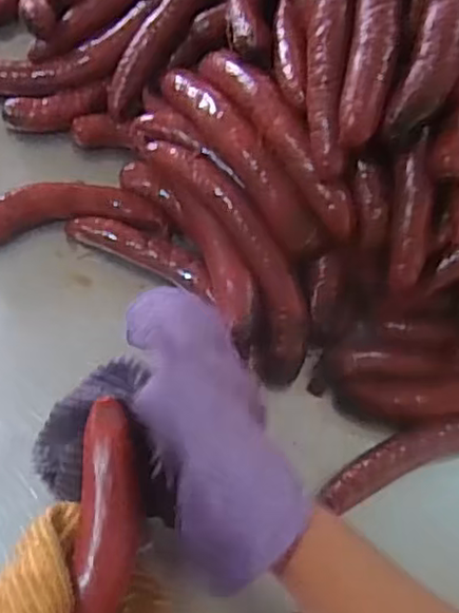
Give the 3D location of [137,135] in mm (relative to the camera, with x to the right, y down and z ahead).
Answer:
(-102, -183, 766)

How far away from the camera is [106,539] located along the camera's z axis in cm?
41.0

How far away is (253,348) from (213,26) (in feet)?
1.134

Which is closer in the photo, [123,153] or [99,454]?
[99,454]

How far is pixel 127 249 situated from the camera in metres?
0.747

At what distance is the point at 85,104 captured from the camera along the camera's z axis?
2.649ft

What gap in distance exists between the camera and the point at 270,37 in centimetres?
69.5

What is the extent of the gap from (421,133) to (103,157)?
35.9cm

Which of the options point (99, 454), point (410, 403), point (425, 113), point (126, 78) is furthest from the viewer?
point (126, 78)

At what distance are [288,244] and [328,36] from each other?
0.595ft

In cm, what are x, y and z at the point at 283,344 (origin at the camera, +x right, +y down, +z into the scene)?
(5.2, 4.0, 69.7)

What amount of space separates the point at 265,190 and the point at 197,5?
23.5 centimetres

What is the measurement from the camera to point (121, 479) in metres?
0.421

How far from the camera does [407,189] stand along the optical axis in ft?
2.108

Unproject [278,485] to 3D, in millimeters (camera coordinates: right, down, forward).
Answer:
(28, 108, 407)

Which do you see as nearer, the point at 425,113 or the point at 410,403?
the point at 425,113

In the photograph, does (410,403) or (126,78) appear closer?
(410,403)

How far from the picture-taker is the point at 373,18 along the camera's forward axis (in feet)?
2.032

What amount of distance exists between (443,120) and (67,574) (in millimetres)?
490

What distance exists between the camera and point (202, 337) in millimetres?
429

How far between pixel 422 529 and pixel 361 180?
0.474 meters

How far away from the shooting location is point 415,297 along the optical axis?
69.4 centimetres

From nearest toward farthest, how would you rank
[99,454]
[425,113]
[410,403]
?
[99,454] → [425,113] → [410,403]
